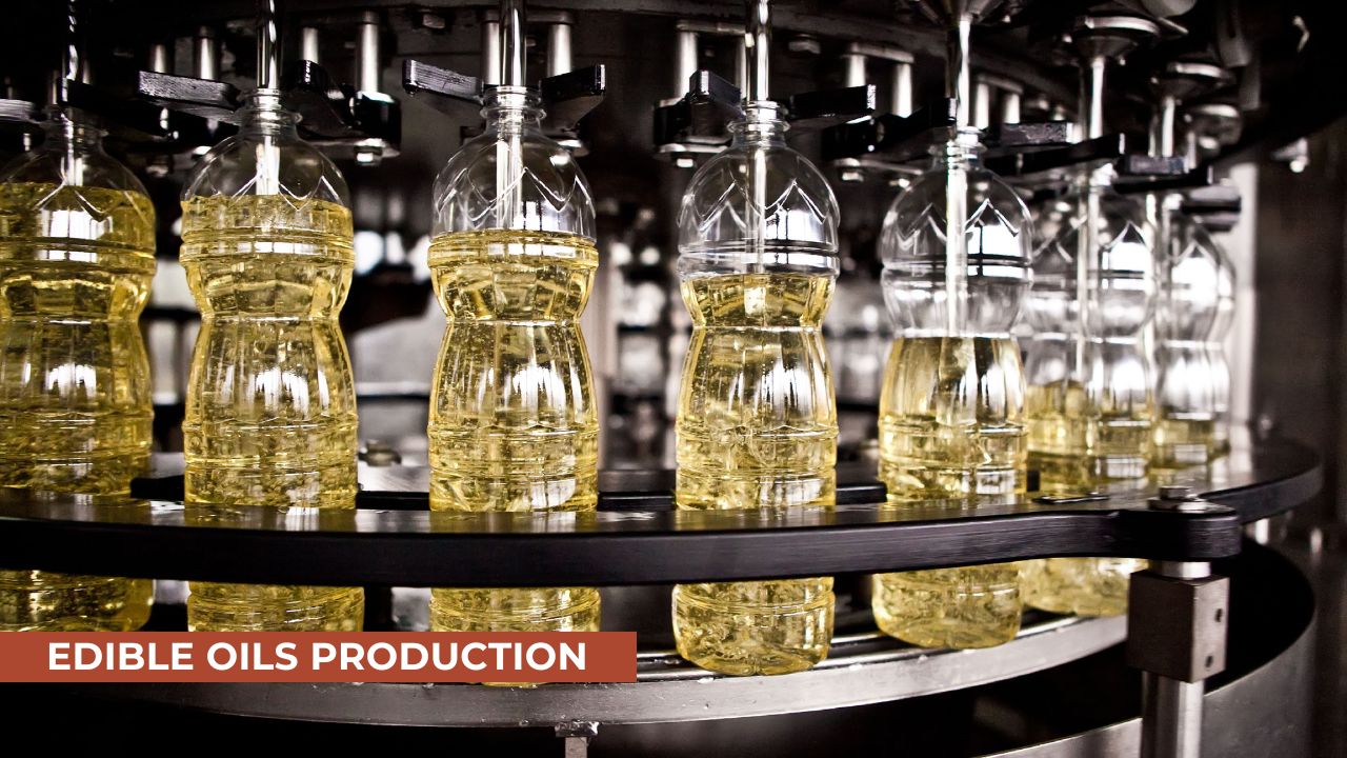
### Could you estimate how far the bottle filled with yellow oil at <755, 387> is from the camera? Measure in inches. A rough figure will do. Don't use digits.
Twenty-three inches.

### Say how far the bottle filled with yellow oil at <755, 387> is from point <42, 398>. Measure in inches. A rough figure will do. Don't use digits.
Thirteen inches.

### Distance, point <712, 319> to point <220, 541>? Measure in inches. A rough figure will do. Don't use digits.
Ten inches.

### What depth would a depth sensor at the camera report for point <712, 319>? Measure in inches. A rough figure will do. Don't use digits.
Twenty-four inches.

### Which object lies further away from the lens, point <42, 398> or point <220, 541>?
Point <42, 398>.

### Give me the range from the camera to point <899, 437>. Measure in inches. A rough figure will do. Don't use digits.
Twenty-six inches.

